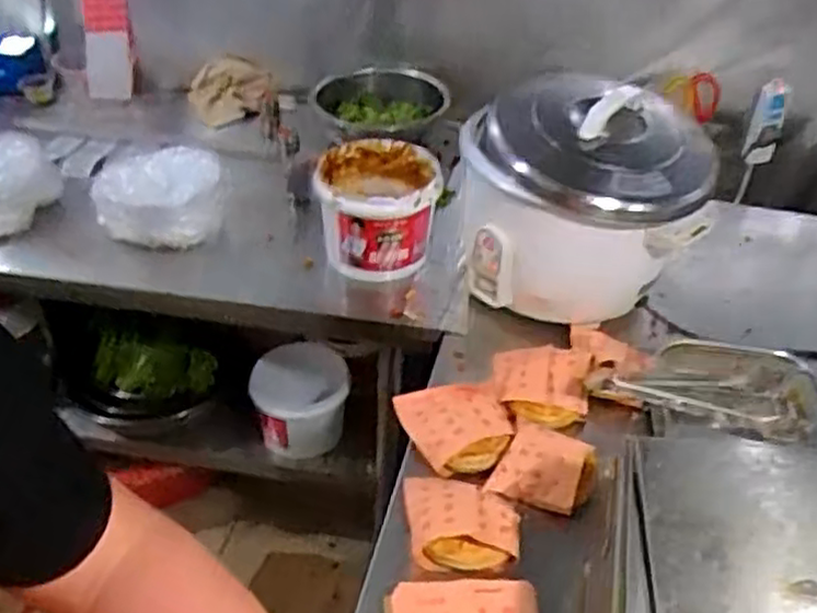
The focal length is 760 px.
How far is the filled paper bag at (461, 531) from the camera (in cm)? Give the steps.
Endpoints: (406, 520), (520, 520)
Real size ~ 12.7 cm
Size in pixels = 520 - 406 = 114 px
Distance from the camera = focal length * real size / size in pixels = 760 * 12.7 / 114 = 84.7 cm
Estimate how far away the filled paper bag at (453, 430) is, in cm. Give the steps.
Endpoints: (401, 427), (513, 427)
Real size ~ 13.8 cm
Size in pixels = 513 - 401 = 112 px
Distance from the camera = focal length * real size / size in pixels = 760 * 13.8 / 112 = 93.6 cm
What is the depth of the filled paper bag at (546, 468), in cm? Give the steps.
Endpoints: (503, 454), (592, 487)
Real size ~ 11.0 cm
Size in pixels = sqrt((592 - 503)**2 + (487 - 454)**2) = 95 px
Distance from the camera = focal length * real size / size in pixels = 760 * 11.0 / 95 = 88.0 cm
